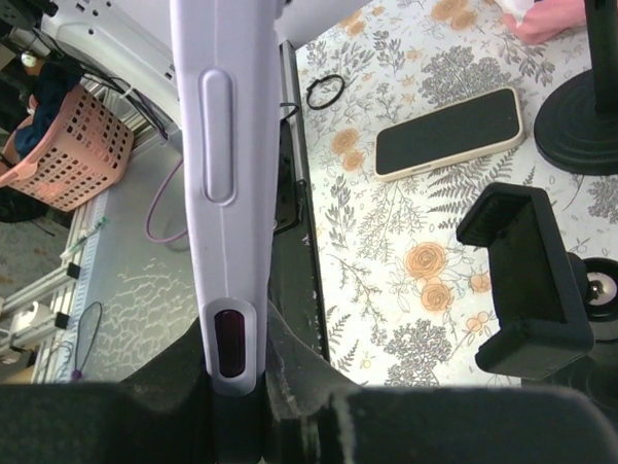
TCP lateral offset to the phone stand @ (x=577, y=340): Right: 110 millimetres
